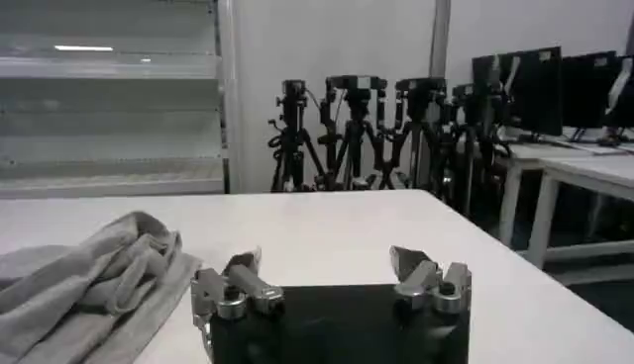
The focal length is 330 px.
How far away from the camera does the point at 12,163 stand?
130.1 cm

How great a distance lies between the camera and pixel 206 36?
136.5cm

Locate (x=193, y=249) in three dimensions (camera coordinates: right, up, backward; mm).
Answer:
(-188, -91, -484)

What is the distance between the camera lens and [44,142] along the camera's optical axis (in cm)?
130.4

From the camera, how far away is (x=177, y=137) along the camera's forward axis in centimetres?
139.7

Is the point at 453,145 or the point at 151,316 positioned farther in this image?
the point at 453,145

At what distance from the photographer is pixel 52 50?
126.2cm

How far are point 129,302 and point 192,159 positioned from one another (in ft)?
3.771

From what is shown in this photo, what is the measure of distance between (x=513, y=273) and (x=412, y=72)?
1.557m

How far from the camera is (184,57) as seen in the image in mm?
1361

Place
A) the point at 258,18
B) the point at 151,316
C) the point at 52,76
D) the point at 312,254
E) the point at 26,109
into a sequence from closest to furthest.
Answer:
the point at 151,316 → the point at 312,254 → the point at 52,76 → the point at 26,109 → the point at 258,18

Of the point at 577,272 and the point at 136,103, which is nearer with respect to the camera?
the point at 136,103

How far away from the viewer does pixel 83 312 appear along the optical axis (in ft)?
1.055

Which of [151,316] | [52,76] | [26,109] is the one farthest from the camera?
[26,109]

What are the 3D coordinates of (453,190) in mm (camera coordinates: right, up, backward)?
(570, -13, -1413)

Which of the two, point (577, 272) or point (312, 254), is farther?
point (577, 272)

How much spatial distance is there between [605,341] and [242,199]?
1.975ft

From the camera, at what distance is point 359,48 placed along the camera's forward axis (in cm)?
167.6

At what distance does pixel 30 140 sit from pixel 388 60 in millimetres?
1642

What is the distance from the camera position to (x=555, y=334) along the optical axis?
0.312m

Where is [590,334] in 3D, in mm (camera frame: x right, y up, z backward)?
(259, -141, -312)

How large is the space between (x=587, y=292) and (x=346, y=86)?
1398 millimetres

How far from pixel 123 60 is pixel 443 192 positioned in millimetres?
1400
